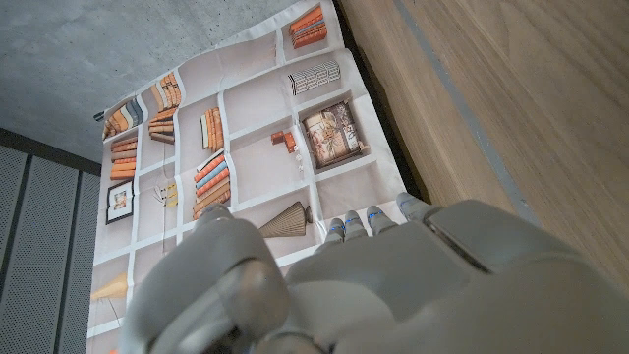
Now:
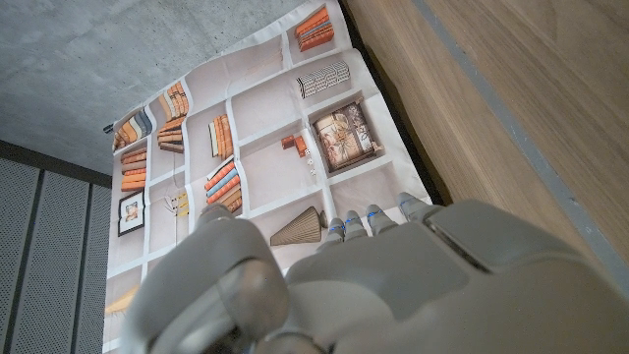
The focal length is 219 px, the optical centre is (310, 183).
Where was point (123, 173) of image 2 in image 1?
[112, 161]
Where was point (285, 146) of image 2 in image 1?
[274, 141]
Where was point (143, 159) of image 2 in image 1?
[134, 149]
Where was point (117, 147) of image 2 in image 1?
[107, 136]
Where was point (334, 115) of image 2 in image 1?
[323, 113]
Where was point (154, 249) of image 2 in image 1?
[142, 237]
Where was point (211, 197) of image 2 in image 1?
[200, 188]
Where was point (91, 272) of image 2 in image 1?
[79, 260]
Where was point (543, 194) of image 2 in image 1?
[502, 195]
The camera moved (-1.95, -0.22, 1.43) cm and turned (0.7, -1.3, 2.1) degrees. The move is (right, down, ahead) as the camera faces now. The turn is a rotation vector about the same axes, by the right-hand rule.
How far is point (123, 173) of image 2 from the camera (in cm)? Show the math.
In image 1: (112, 161)
Lens distortion: small
Corrected for the turn = (112, 161) rotated by (-0.7, 1.3, -2.1) degrees = (120, 171)
Disparity in x = 120 - 123 = -3 px, too small to triangulate
Depth by eye ≈ 69.7 cm
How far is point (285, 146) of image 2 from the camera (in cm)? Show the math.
In image 1: (274, 141)
Lens distortion: small
Corrected for the turn = (274, 141) rotated by (-0.7, 1.3, -2.1) degrees = (278, 145)
Disparity in x = 278 - 285 = -7 px, too small to triangulate
Depth by eye ≈ 55.2 cm
